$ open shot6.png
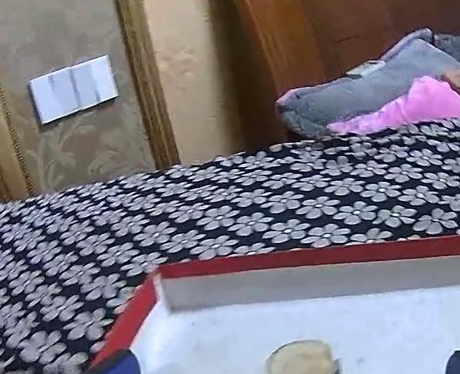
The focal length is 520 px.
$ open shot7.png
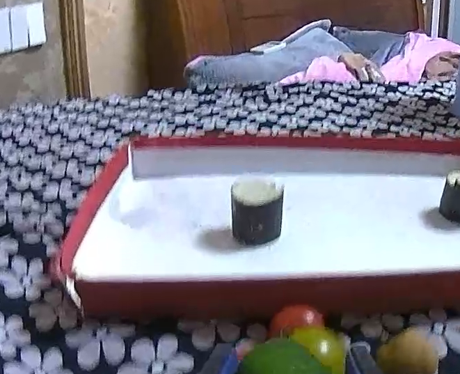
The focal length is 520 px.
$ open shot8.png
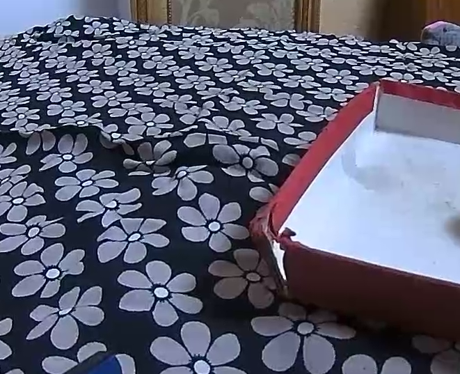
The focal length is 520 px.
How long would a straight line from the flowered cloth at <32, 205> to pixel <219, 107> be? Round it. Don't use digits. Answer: Seventeen centimetres
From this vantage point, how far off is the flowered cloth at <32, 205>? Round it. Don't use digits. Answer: Twenty-seven centimetres
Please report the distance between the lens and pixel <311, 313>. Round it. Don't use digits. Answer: Nineteen centimetres
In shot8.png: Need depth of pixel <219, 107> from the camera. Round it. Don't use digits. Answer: Thirty-nine centimetres
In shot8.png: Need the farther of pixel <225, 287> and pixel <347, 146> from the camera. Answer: Pixel <347, 146>
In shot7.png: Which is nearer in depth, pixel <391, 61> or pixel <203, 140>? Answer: Pixel <203, 140>
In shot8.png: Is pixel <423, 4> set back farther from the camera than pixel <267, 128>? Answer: Yes
